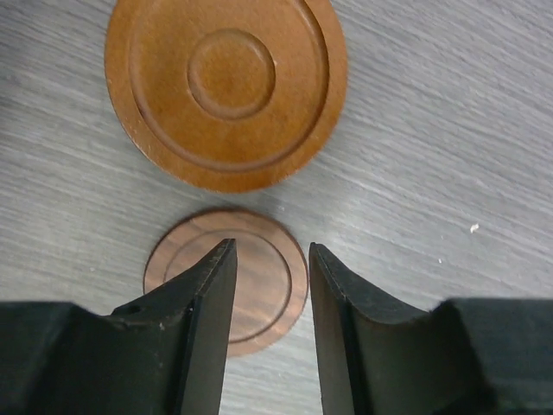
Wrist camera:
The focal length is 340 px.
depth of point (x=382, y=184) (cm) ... 18.8
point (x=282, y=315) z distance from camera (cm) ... 19.6
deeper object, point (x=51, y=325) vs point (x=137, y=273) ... point (x=137, y=273)
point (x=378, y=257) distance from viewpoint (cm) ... 20.0
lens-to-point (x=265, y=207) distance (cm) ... 18.3
